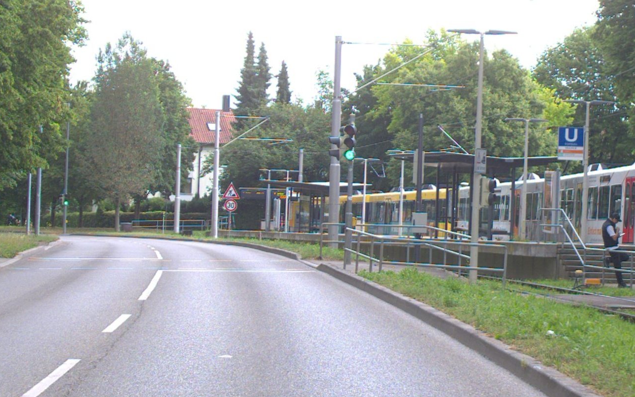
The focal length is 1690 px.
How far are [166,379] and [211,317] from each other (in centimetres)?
667

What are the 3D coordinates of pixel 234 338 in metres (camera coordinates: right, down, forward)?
(-0.85, 1.44, 17.47)

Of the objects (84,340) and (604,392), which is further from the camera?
(84,340)

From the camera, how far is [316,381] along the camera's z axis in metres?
13.7

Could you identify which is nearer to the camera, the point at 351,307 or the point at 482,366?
the point at 482,366

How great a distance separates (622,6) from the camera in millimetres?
72952

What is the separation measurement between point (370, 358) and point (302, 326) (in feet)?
11.9

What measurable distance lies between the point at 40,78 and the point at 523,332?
3696 centimetres

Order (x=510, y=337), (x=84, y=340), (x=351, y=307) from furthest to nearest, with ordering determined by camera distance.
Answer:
(x=351, y=307) > (x=84, y=340) > (x=510, y=337)

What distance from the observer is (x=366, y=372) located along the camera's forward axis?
14.4 meters

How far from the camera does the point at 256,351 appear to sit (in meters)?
16.1

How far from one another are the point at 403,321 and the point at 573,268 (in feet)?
82.5

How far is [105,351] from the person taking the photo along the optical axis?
1602 cm

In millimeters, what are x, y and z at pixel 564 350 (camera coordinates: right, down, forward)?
(2101, 1284, 14399)

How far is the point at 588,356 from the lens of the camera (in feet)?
45.4

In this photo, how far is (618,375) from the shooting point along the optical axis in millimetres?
12600

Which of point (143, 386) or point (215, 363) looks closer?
point (143, 386)

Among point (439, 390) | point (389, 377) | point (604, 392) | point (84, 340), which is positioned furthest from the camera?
point (84, 340)

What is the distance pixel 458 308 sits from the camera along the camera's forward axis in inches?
785

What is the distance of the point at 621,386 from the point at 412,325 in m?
7.59

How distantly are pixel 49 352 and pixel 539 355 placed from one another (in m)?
4.60

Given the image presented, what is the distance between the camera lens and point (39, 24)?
5257cm

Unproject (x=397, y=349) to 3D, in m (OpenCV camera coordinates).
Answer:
(0.77, 1.46, 16.42)
